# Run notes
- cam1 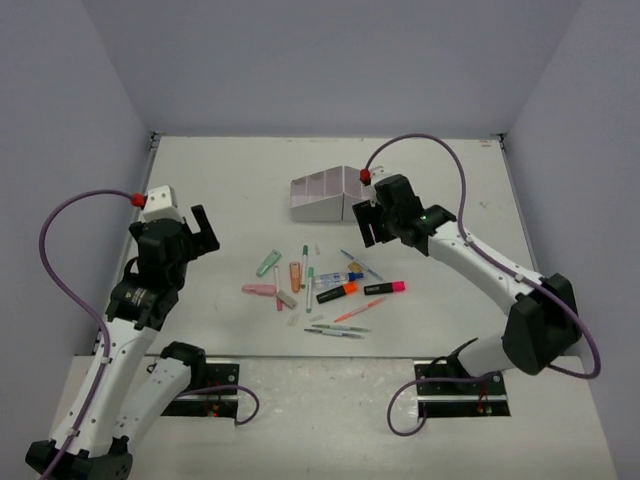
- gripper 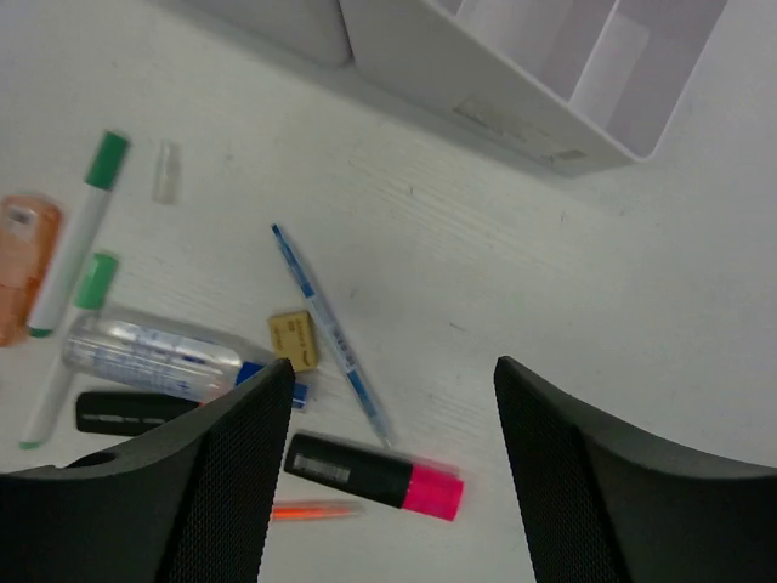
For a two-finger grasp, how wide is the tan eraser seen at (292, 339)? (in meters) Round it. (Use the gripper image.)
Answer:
0.02 metres
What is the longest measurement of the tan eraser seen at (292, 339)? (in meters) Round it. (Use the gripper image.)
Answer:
0.03 metres
